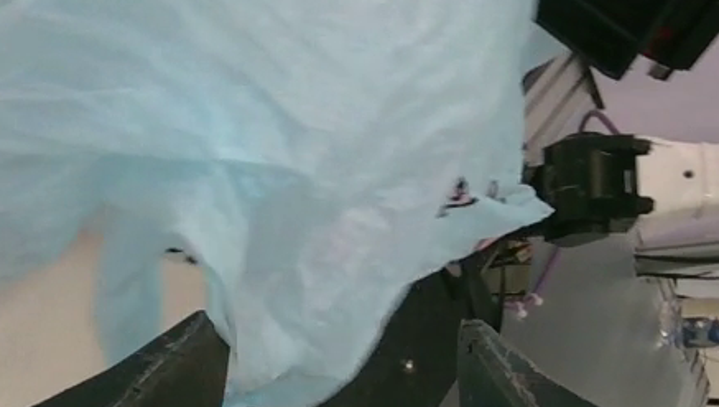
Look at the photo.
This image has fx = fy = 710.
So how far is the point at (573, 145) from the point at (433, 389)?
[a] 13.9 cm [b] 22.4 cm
b
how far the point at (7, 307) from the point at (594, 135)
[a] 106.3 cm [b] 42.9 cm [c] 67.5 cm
b
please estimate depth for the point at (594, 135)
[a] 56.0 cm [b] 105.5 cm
a
